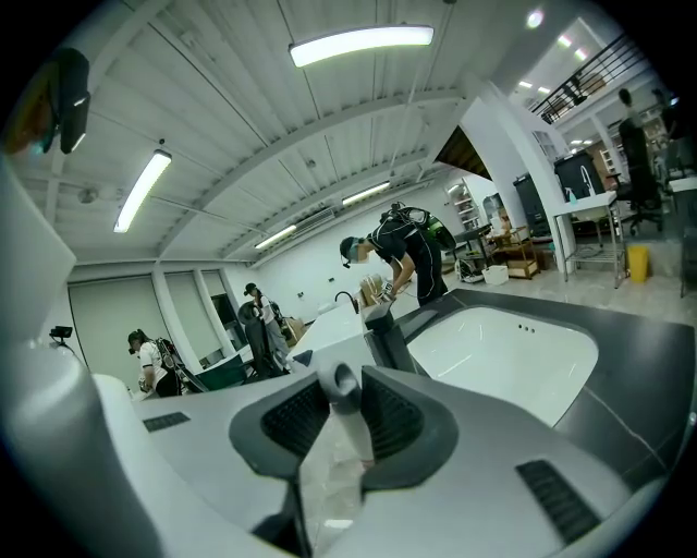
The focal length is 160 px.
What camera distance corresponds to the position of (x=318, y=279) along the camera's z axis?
168.40 inches

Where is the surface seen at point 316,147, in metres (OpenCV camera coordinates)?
(-0.469, -1.963, 1.926)

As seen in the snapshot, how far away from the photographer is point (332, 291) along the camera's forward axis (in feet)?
14.097

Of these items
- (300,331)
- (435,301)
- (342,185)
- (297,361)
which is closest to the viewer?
(435,301)

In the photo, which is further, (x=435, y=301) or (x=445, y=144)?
(x=445, y=144)

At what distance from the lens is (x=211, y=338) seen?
2750 millimetres

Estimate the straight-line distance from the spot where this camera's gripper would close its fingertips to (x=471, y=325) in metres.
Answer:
0.497

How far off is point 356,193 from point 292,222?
5.601ft

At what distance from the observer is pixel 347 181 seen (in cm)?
306.2

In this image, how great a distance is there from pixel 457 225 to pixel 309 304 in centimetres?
467.6

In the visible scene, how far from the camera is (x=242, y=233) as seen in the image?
3.216 meters

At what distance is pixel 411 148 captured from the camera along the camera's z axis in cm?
268.5

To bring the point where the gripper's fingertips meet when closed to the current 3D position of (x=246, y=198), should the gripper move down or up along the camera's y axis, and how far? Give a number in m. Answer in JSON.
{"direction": "up", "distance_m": 1.475}

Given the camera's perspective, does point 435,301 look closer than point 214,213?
Yes

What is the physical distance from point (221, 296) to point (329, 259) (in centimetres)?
289.1

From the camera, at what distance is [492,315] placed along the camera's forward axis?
15.73 inches

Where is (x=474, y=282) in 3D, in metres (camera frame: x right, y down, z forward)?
(2.106, -0.038, 2.384)

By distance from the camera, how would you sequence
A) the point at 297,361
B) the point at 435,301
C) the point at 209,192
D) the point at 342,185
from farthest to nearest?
the point at 342,185
the point at 209,192
the point at 297,361
the point at 435,301

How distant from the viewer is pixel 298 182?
8.424 ft

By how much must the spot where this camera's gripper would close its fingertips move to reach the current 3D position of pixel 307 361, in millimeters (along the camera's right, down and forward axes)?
(-334, 573, 1152)

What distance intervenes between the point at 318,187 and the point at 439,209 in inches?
128.75

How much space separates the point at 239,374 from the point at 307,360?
2.025 meters

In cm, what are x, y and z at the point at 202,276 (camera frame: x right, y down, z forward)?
(-321.3, -19.3, 288.4)

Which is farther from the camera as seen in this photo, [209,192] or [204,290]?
[204,290]

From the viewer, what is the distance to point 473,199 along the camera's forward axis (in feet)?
11.717

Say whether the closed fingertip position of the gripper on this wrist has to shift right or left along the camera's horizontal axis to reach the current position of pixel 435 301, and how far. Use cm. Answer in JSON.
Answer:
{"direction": "right", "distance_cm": 38.7}

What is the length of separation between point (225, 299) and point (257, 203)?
8.318 ft
